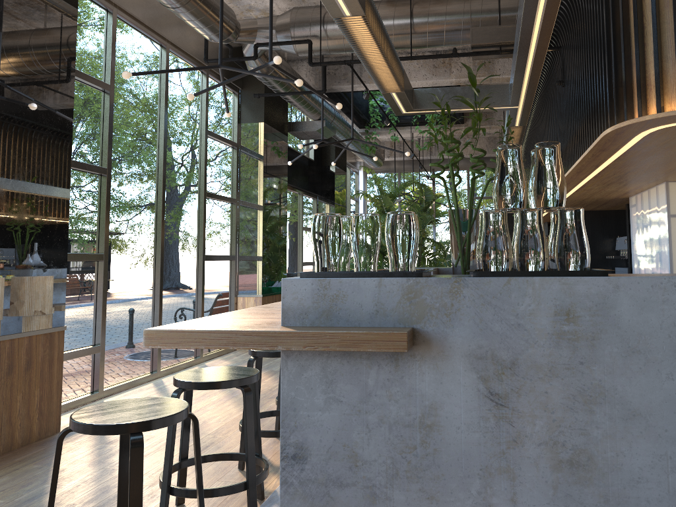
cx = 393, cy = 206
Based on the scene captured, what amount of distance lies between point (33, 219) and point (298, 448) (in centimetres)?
335

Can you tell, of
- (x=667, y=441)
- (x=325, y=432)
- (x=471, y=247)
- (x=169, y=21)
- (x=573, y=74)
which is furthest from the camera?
(x=169, y=21)

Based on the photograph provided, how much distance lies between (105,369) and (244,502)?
3.21 metres

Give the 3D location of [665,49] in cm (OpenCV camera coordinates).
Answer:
(155, -90, 334)

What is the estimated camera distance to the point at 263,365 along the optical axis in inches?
279

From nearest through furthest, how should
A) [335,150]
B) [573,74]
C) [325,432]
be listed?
[325,432], [573,74], [335,150]

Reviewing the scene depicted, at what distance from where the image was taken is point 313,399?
5.96 ft

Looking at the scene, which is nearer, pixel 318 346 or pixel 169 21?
pixel 318 346

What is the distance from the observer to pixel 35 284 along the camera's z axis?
4.18 m

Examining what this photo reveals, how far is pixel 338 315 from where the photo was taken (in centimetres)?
183

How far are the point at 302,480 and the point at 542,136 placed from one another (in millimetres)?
6889

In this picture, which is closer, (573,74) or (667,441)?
(667,441)

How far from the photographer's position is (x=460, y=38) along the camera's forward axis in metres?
6.12

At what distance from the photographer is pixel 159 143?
6.59 metres

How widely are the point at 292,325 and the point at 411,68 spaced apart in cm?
761

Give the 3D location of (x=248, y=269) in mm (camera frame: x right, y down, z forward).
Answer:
(-2081, 894, 8395)

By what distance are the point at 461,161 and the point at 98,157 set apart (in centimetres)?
1169

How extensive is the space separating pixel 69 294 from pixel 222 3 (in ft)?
9.33

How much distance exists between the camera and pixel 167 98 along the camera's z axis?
6.68 metres

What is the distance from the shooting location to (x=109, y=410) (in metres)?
2.22

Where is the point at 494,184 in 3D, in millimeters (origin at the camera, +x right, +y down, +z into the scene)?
(322, -71, 1874)

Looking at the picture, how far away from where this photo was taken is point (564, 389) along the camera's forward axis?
170 cm

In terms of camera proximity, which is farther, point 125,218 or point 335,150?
point 335,150
